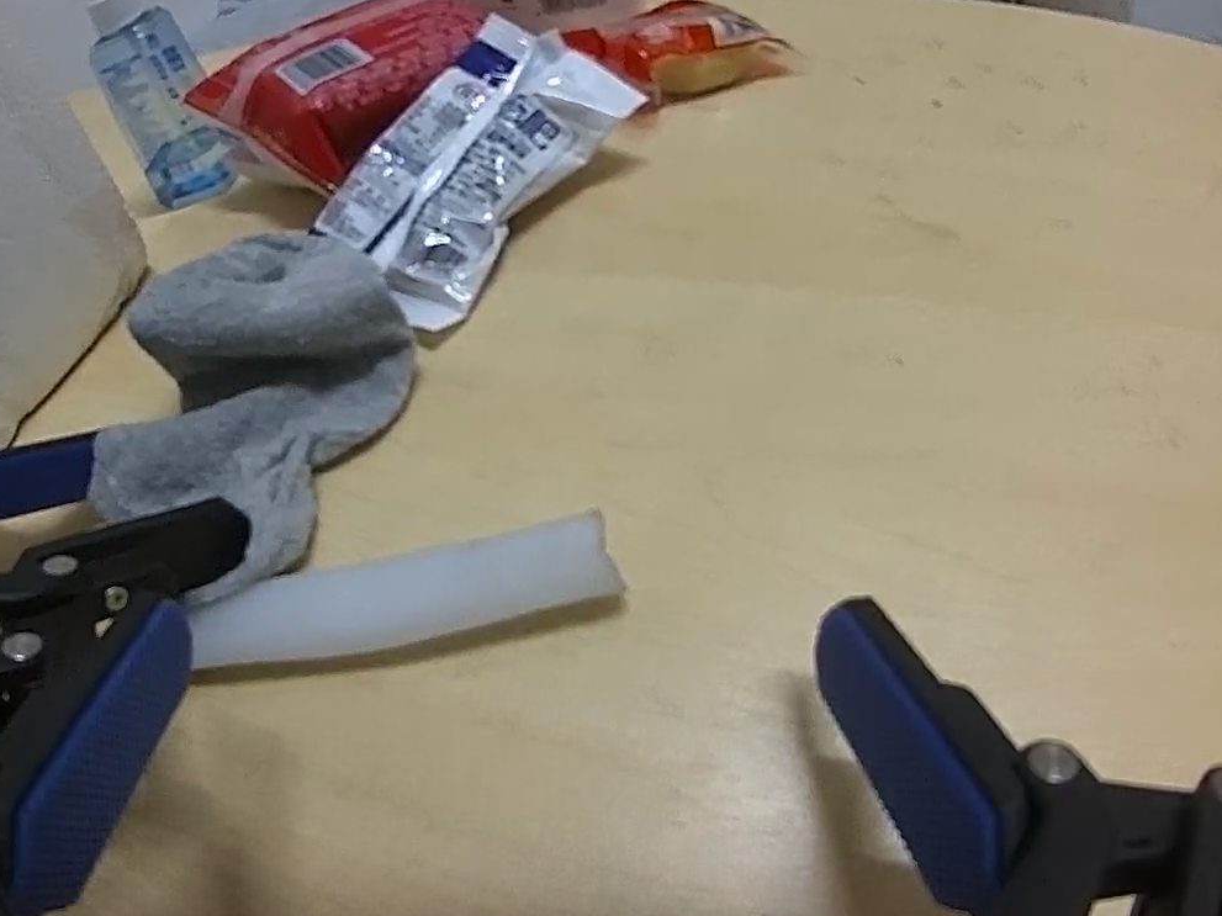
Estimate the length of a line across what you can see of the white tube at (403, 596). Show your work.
Real span: about 1.8 cm
Endpoints: (395, 557), (413, 643)
Span in the image = sqrt((413 - 395)^2 + (643 - 557)^2) = 88 px
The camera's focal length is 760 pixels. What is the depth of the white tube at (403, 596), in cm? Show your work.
Depth = focal length * real span / span in the image = 760 * 1.8 / 88 = 15.5 cm
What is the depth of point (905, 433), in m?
0.153
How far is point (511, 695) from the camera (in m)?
0.139
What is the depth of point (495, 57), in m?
0.247
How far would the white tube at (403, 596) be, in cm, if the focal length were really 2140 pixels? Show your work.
Depth = focal length * real span / span in the image = 2140 * 1.8 / 88 = 43.8 cm
